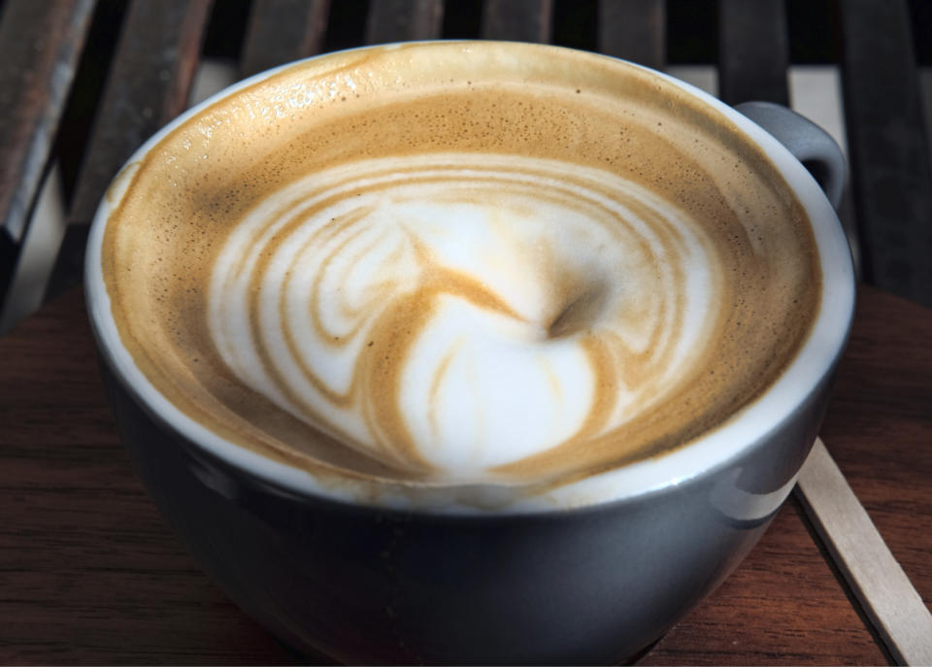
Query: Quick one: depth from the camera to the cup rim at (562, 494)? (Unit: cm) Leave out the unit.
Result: 18.7
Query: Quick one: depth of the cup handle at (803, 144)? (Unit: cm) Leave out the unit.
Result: 25.1
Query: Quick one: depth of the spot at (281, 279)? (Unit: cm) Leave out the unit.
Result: 23.4
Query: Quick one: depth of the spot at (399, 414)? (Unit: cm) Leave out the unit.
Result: 21.5
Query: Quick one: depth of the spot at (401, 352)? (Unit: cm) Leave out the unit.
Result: 22.4
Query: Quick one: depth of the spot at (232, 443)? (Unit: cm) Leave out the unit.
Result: 19.3
